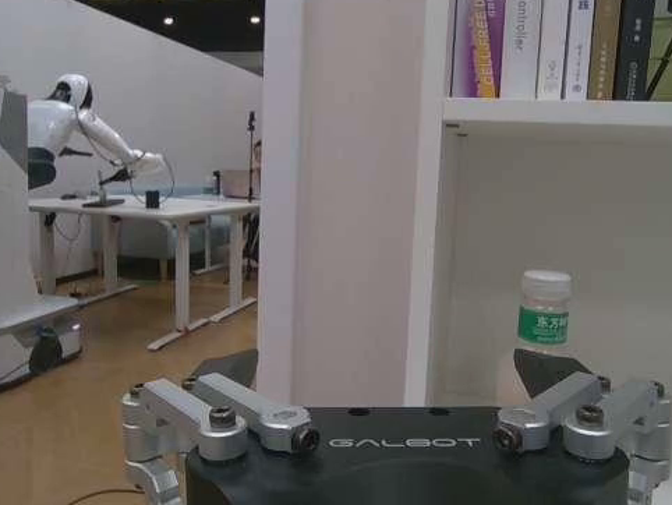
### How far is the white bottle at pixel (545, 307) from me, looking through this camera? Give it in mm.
~452 millimeters

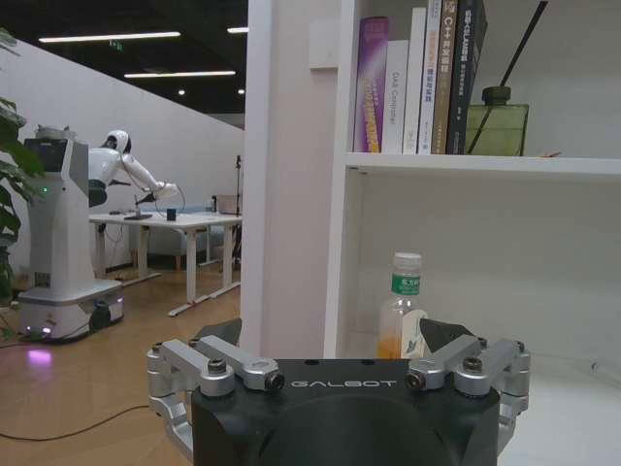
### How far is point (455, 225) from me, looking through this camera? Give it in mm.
~736 millimeters

